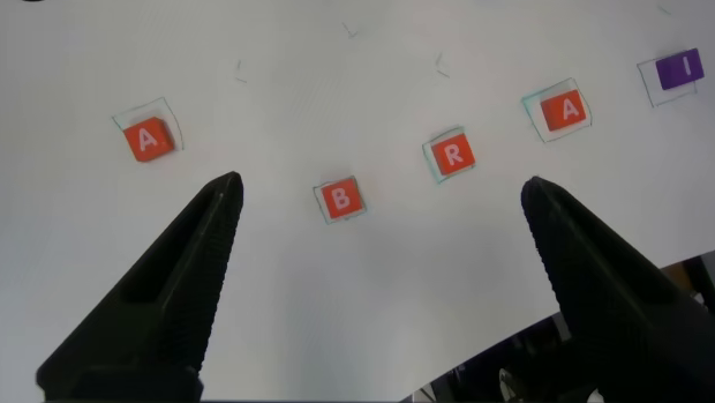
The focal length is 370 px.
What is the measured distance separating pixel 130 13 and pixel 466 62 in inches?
12.09

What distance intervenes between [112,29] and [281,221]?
227 millimetres

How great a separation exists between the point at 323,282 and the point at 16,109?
1.023 feet

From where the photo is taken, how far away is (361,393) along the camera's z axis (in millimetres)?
353

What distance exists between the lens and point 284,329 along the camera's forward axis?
346mm

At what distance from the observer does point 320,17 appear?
33.7cm

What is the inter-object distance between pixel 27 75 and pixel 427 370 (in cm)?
45.1

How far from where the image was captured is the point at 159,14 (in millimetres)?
326

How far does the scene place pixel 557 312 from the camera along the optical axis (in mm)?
368

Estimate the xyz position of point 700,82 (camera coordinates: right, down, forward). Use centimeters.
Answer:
(34.0, -11.8, 37.2)

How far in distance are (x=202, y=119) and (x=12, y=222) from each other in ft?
0.63

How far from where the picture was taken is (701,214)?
0.38m

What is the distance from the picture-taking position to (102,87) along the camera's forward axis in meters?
0.32

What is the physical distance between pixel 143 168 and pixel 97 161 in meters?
0.04

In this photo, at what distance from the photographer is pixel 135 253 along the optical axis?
0.33m

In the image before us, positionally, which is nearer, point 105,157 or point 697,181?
point 105,157

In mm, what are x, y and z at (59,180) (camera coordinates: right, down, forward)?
(-266, -19, 324)

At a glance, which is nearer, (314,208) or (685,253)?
(314,208)

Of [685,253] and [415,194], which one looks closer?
[415,194]

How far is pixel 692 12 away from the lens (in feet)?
1.21

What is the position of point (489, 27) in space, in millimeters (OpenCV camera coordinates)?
(125, -164, 351)
